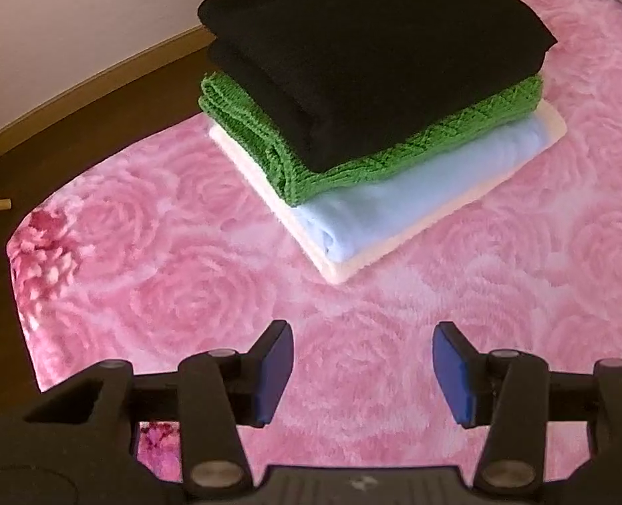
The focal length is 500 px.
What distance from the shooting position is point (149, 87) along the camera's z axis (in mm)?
1282

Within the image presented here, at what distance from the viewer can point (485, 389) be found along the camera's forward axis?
9.5 cm

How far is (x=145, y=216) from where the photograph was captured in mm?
457

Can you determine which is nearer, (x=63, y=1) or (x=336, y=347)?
(x=336, y=347)

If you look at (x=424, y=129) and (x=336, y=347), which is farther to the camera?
(x=336, y=347)

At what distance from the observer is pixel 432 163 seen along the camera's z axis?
38.6 cm

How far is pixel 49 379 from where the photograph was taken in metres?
0.392

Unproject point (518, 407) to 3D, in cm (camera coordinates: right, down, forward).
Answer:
(3.4, 2.7, 7.5)

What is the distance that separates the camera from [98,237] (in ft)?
1.474

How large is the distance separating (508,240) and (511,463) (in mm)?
418

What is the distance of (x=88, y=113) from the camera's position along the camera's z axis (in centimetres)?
125.0

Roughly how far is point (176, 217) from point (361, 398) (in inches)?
9.22

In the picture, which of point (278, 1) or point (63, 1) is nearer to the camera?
point (278, 1)

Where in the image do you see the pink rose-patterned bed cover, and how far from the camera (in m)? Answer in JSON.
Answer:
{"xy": [607, 253], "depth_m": 0.438}

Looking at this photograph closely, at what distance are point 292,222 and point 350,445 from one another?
0.192 m

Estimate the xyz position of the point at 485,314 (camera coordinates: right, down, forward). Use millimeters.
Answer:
(151, 56, 414)

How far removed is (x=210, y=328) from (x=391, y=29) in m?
0.282

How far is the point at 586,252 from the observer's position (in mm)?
438
